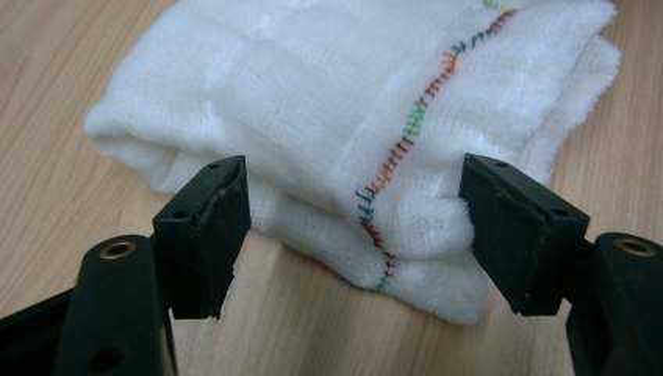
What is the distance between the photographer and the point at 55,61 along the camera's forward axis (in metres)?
0.17

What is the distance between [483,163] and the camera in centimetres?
8.3

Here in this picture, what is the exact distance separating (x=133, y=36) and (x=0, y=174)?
84mm

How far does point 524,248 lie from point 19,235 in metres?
0.17

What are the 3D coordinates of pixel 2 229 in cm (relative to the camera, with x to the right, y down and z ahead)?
(-13.1, 1.6, 13.5)

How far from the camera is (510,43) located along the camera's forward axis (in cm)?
9.9

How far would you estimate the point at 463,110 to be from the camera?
98 mm

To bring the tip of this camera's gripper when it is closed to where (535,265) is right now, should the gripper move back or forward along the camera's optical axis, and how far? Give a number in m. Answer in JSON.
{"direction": "back", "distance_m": 0.039}

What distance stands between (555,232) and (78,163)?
0.17m

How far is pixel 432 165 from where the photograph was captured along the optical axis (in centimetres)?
9.8

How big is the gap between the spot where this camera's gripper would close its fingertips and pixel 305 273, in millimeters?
36

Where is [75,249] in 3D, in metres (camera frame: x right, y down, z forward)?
(-0.097, 0.023, 0.127)

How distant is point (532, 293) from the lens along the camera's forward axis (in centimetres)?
7.2

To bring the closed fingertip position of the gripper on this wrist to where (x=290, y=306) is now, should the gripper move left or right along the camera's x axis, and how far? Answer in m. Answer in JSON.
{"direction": "left", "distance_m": 0.018}

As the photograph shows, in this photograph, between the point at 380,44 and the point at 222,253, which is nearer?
the point at 222,253

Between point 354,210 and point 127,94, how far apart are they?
0.08 metres

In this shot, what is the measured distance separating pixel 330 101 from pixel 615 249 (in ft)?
0.25

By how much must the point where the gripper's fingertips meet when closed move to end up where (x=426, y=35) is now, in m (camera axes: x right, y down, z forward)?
(0.026, -0.046, 0.004)

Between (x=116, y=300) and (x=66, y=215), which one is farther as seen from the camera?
(x=66, y=215)

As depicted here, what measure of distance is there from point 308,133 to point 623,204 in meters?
0.10

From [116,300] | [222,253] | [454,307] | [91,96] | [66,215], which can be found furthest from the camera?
[91,96]

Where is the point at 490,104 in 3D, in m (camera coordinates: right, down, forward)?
(0.045, -0.024, 0.096)

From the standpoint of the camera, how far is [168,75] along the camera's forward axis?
0.11 metres

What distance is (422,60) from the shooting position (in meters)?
0.11

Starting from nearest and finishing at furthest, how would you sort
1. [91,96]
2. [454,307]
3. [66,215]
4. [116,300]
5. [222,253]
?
1. [116,300]
2. [222,253]
3. [454,307]
4. [66,215]
5. [91,96]

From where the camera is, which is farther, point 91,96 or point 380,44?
point 91,96

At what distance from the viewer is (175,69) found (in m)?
0.11
